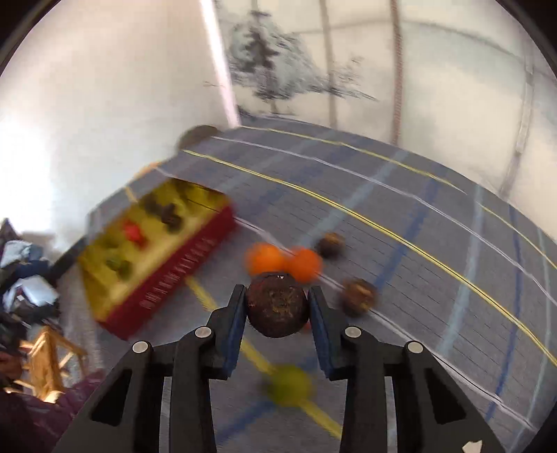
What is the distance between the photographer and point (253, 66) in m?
1.16

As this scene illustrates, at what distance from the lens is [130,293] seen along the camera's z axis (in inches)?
7.24

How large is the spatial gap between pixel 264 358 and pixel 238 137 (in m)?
0.59

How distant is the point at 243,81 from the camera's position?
4.352 feet

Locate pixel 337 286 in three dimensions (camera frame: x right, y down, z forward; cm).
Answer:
(6.4, 5.2, 21.7)

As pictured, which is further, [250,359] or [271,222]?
[271,222]

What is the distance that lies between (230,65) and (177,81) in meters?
0.44

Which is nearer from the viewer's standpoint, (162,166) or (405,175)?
(405,175)

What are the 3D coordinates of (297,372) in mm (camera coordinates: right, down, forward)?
(15, 102, 138)

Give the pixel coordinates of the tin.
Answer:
[153, 258]

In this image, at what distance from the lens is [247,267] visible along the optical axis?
249 mm

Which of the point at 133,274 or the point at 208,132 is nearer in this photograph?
the point at 133,274

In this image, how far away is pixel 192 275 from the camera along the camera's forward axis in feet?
0.81

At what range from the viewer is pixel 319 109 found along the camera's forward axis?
1075 millimetres

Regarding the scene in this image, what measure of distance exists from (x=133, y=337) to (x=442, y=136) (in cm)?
95.9

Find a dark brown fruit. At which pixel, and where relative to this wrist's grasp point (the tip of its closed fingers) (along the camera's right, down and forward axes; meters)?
[277,304], offset (-0.001, -0.004, -0.029)

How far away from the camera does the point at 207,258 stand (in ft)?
0.87

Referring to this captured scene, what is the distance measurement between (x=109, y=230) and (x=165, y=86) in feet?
5.22

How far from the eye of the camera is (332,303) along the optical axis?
0.20 metres
